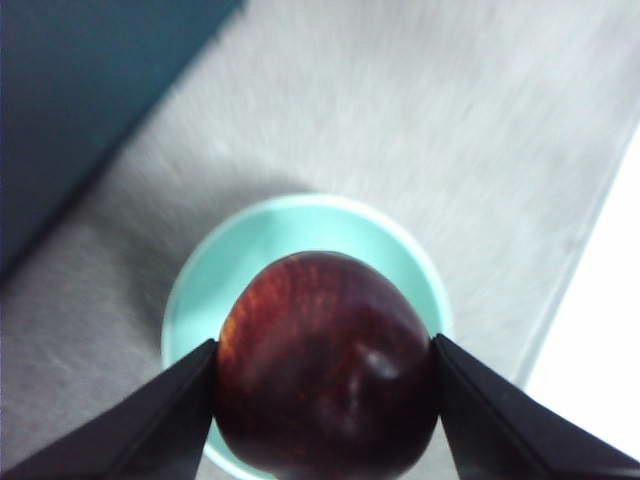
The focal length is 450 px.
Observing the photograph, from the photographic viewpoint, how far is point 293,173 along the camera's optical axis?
0.257 m

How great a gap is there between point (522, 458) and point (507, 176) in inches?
9.42

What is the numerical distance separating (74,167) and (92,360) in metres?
0.096

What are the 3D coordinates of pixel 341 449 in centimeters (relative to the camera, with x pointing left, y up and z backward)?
(-0.3, -4.5, -9.7)

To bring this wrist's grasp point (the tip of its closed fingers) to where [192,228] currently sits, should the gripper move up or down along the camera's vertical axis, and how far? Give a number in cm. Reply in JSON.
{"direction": "up", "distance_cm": 3.6}

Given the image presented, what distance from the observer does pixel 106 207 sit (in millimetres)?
233

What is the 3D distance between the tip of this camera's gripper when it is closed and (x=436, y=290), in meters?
0.096

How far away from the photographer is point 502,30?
0.307 m

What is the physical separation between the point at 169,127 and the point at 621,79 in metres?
0.308

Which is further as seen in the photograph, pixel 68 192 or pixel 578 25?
pixel 578 25

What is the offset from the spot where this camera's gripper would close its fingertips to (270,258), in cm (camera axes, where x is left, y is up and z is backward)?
(3.1, 2.0, -11.3)

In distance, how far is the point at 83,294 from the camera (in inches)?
8.81

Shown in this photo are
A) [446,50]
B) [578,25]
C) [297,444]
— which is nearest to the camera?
[297,444]

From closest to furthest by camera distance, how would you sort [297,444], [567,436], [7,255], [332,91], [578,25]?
[567,436] < [297,444] < [7,255] < [332,91] < [578,25]

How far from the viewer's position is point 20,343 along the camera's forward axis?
8.44 inches

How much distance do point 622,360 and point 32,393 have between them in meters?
0.325

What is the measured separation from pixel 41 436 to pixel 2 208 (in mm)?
109

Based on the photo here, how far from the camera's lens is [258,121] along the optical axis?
0.258 m

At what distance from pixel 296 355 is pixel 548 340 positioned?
8.87 inches

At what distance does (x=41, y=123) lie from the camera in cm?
22.9

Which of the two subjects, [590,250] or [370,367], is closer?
[370,367]

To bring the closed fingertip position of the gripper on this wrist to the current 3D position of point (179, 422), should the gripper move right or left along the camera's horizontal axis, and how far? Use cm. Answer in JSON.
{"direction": "left", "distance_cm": 3.2}

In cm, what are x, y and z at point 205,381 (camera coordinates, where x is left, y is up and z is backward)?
(2.9, -3.3, -10.7)

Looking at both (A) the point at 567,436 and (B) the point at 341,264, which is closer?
(A) the point at 567,436

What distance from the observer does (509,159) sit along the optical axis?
0.290 m

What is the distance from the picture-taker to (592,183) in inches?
11.84

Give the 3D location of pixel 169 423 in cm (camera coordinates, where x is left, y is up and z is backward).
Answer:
(3.1, -3.6, -9.0)
